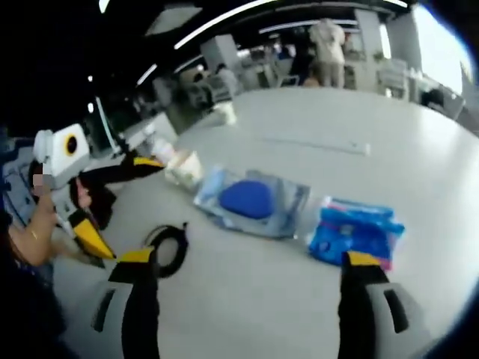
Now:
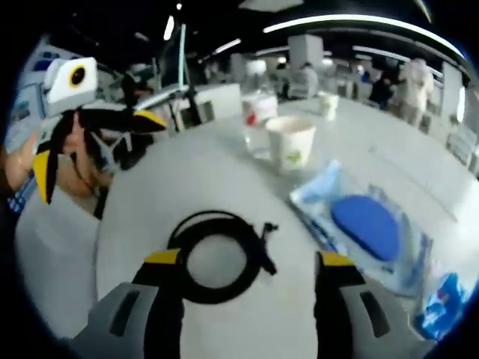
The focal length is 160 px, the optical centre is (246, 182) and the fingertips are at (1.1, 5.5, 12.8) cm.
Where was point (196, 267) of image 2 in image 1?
[159, 259]
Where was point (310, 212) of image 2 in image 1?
[206, 207]
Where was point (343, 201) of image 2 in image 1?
[226, 191]
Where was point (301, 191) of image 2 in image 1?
[198, 197]
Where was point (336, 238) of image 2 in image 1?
[224, 217]
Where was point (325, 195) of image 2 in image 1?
[214, 192]
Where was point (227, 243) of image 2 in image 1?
[169, 241]
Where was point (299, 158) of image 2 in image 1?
[192, 176]
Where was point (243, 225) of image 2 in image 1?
[174, 229]
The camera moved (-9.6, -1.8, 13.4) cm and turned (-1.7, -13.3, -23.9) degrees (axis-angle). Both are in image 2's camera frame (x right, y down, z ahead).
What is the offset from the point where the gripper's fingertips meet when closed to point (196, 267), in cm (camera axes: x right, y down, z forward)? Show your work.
Same point in image 1: (159, 259)
Lens distortion: significant, but it mostly cancels in the depth
Corrected for the turn = (159, 259) rotated by (1.7, 13.3, 23.9) degrees = (183, 216)
Disparity in y = 216 - 267 = -51 px
Pixels from centre = 216 - 182 = 34 px
Depth = (focal length · move down - pixels from centre · move ahead) / disparity = (160 · (-1.8) - 34 · 13.4) / (-51) = (-288 - 455.6) / (-51) = -743.6 / (-51) = 14.6 cm
Right of the camera ≈ -5.3 cm
Down from the camera ≈ 9.0 cm
From the fingertips = (right, down, depth) - fingertips = (-5.3, 9.0, 14.6) - (1.1, 5.5, 12.8) = (-6.4, 3.5, 1.8) cm
If I closed now, would that point be between the fingertips? no
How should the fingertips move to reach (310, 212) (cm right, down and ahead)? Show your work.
Same point in image 1: (206, 207)
Lens distortion: too large to triangulate
Depth ≈ 17.8 cm
Right of the camera ≈ 7.7 cm
Down from the camera ≈ 3.5 cm
From the fingertips = (right, down, depth) - fingertips = (7.7, 3.5, 17.8) - (1.1, 5.5, 12.8) = (6.6, -2.0, 5.0) cm
If I closed now, would that point be between the fingertips? no
